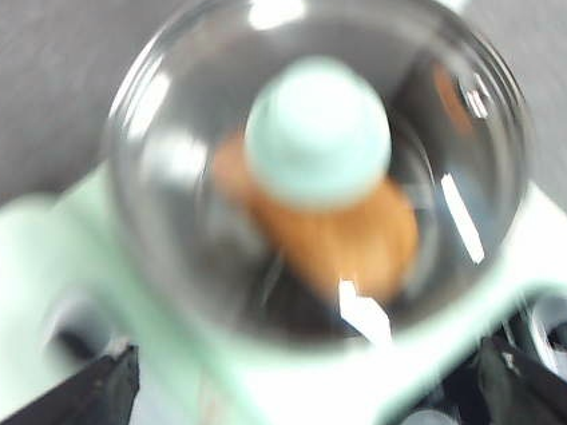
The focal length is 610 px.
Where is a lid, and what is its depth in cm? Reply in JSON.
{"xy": [317, 150], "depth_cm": 19.1}
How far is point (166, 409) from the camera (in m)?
0.256
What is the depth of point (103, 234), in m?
0.291
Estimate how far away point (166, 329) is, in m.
0.268
